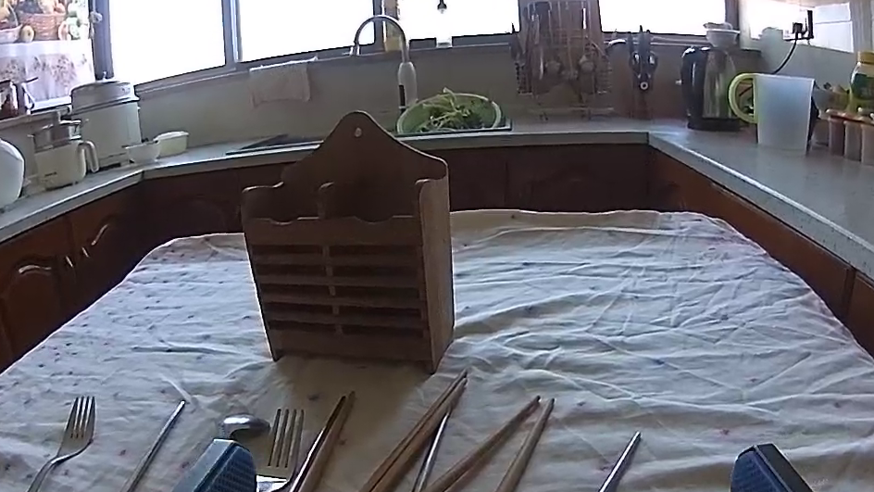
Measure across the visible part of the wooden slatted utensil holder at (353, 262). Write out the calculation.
True span ≈ 19.2 cm
Edges: (342, 117), (351, 360)
Span in pixels = √((351 − 342)² + (360 − 117)²) = 243 px
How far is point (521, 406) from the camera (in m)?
0.368
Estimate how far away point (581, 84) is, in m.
1.697
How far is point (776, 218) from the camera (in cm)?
69.4
